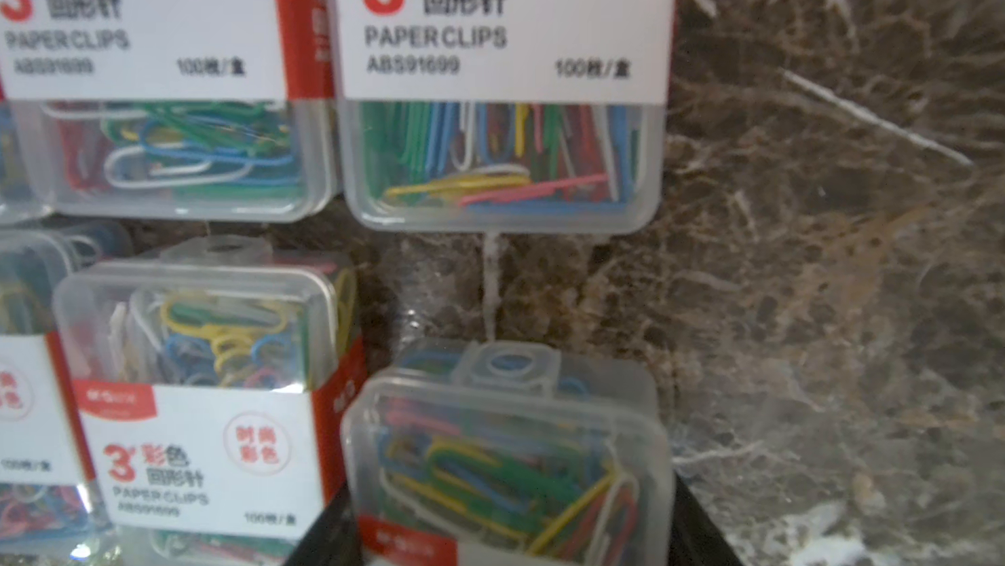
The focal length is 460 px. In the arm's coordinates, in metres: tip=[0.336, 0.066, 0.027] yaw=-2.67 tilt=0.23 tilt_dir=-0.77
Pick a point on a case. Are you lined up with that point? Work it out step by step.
Case: pixel (561, 518)
Where the gripper would land: (514, 491)
Error right in the picture ≈ 0.009 m
Error up in the picture ≈ 0.018 m, ignoring height (the point only appears below the landing spot because of the viewpoint)
Picture right, in the arm's axes = (cos(yaw), sin(yaw)) = (cos(-2.67), sin(-2.67)) = (-0.891, -0.454)
Picture up, in the arm's axes = (-sin(yaw), cos(yaw)) = (0.454, -0.891)
Move = error right · picture right + error up · picture up = 0.009 · (-0.891, -0.454) + 0.018 · (0.454, -0.891) = (0.000, -0.020) m
Goal = tip + move = (0.336, 0.066) + (0.000, -0.020) = (0.336, 0.046) m
Distance to move = √(0.000² + (-0.020)²) = 0.02000 m
Lined up (within 0.02 m)? 0.02000 ≥ 0.02, so no
